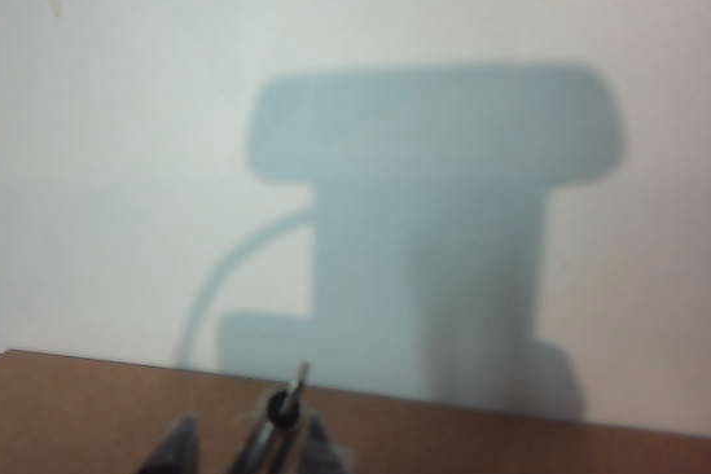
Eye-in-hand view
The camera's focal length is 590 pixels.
sensor-to-brown cardboard box located at <39, 426> distance	16.0 cm.
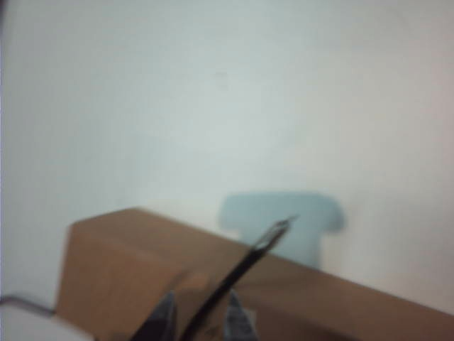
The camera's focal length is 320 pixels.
sensor-to-brown cardboard box located at <128, 256> distance	19.8 cm.
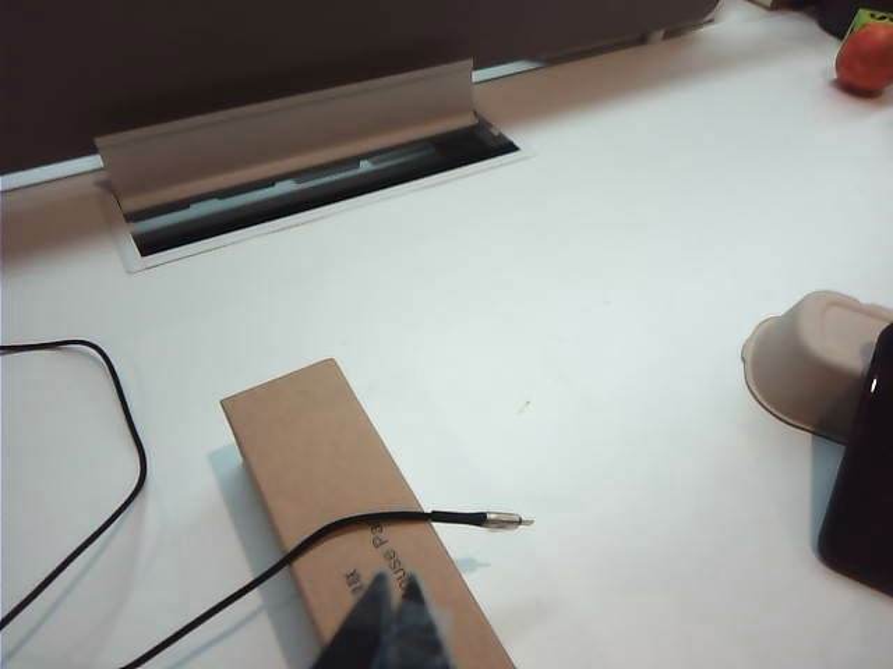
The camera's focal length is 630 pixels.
sensor-to-black phone located at <857, 526> distance	37.3 cm.
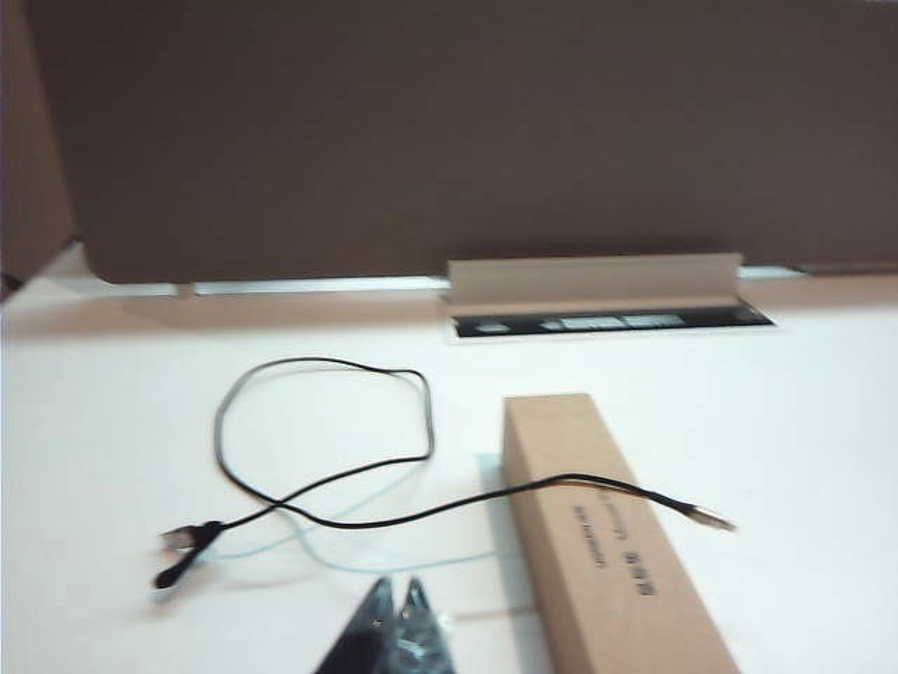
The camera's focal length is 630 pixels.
sensor-to-brown cardboard box located at <622, 610> distance	30.8 cm.
